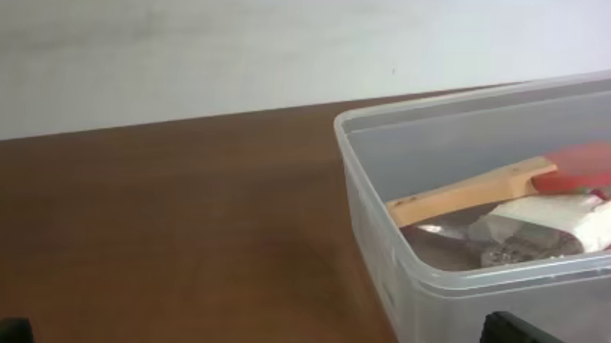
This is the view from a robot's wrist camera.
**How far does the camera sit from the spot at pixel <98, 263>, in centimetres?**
37.9cm, roughly.

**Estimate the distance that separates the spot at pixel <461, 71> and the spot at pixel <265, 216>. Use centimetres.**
About 35.5cm, straight-line.

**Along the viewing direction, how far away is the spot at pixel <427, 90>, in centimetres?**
That's 63.4cm.

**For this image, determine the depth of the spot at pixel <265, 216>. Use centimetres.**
Maybe 42.0cm.

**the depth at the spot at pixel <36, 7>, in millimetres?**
545mm, roughly.

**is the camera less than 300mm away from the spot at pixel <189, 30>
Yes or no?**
No

